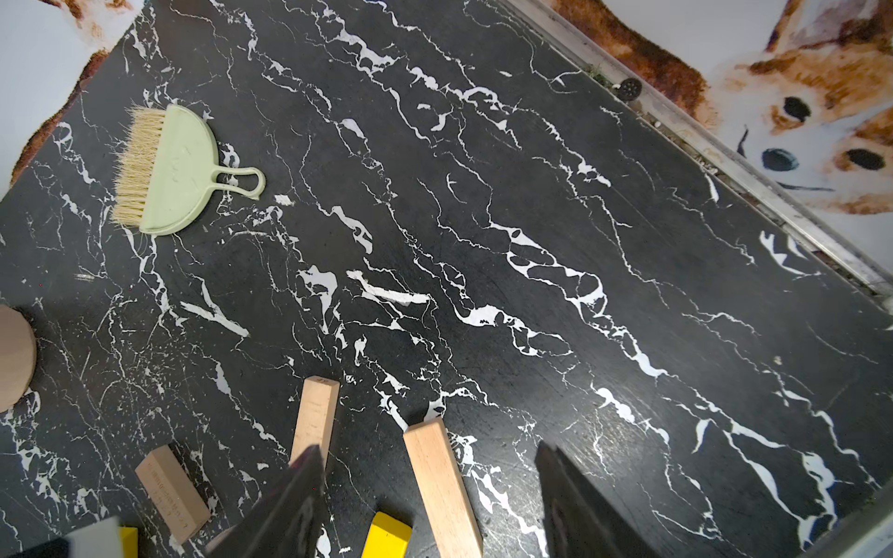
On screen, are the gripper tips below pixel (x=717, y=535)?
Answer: No.
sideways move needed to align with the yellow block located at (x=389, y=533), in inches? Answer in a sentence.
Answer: Relative to the jaws, the side-to-side position of the yellow block located at (x=389, y=533) is 1.3 in left.
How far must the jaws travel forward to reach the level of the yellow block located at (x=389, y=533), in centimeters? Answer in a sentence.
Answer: In the gripper's forward direction, the gap from the tips to the yellow block located at (x=389, y=533) measures 6.5 cm.
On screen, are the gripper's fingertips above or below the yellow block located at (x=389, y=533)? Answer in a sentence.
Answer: In the picture, the gripper's fingertips are above the yellow block located at (x=389, y=533).
